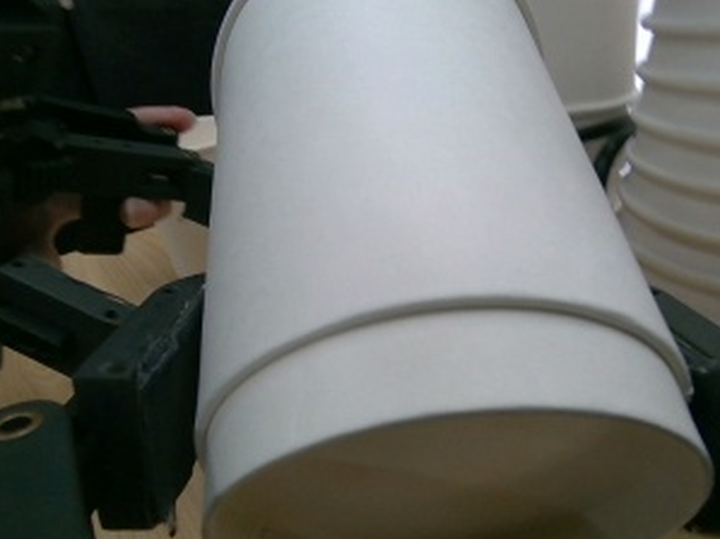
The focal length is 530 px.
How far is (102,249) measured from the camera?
0.215 m

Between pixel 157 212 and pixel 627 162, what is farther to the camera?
pixel 157 212

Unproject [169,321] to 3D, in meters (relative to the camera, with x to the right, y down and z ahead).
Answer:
(-0.026, 0.007, 0.072)

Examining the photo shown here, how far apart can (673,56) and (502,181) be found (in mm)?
130

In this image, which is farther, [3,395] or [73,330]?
[3,395]

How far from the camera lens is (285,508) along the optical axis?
2.43 inches

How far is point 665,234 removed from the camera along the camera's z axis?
16.7cm

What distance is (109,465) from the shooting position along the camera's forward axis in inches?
2.44

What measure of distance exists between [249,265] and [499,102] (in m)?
0.039

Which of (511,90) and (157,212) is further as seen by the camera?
(157,212)

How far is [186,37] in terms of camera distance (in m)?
1.104

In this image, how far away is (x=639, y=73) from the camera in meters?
0.171

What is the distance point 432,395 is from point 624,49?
0.220 m

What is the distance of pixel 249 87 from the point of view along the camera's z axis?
8.5cm

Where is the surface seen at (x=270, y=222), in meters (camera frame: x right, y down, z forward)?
(-0.011, -0.006, 0.065)

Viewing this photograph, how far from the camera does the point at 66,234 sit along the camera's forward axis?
0.207 m

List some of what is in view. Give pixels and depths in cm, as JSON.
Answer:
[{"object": "cup", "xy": [415, 229], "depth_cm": 5.6}]

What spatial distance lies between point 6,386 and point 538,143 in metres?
0.347
